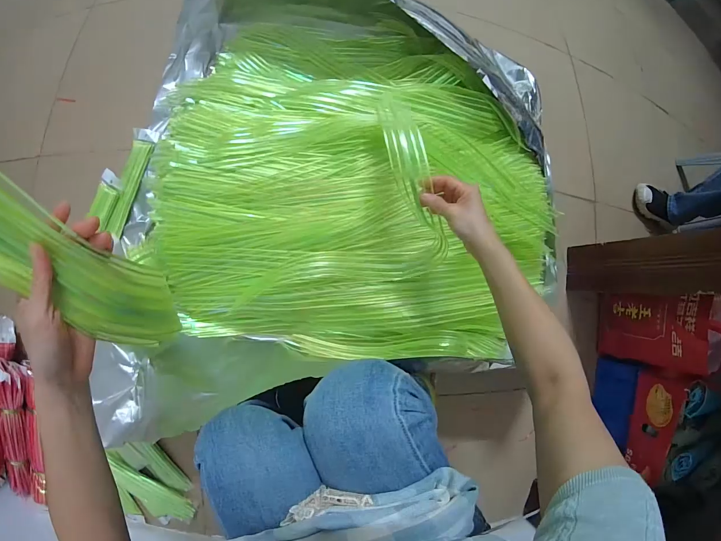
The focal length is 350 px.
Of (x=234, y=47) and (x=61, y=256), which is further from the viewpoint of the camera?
(x=234, y=47)

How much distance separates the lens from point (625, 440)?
25.02 inches

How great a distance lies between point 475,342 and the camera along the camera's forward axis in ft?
2.07

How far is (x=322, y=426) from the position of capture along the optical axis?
287 mm

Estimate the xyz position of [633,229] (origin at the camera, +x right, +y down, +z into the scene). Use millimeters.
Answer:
(856, -120, 853)

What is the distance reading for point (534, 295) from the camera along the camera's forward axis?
1.230ft

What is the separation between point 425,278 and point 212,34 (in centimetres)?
71.6

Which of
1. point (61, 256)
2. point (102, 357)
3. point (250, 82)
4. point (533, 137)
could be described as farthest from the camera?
point (533, 137)

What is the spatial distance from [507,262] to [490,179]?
11.21 inches

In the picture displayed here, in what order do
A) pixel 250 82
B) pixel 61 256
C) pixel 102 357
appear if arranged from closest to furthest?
pixel 61 256 < pixel 102 357 < pixel 250 82

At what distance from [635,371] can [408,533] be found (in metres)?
0.80

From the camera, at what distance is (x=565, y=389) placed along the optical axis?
302 mm

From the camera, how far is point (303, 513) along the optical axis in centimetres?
25.4

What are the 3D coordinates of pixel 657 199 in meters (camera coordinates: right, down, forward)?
(0.975, -0.217, 0.826)

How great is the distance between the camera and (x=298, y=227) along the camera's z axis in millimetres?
559

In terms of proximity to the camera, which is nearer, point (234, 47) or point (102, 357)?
point (102, 357)

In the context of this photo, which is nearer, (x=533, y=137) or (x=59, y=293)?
(x=59, y=293)

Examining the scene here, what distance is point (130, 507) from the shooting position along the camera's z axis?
588mm

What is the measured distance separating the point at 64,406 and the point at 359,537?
252mm

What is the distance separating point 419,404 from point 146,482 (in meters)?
0.72

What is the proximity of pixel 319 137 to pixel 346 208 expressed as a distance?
124 mm

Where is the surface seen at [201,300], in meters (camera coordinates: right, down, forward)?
(-0.295, 0.058, 0.612)

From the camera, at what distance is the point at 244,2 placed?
59.2 centimetres
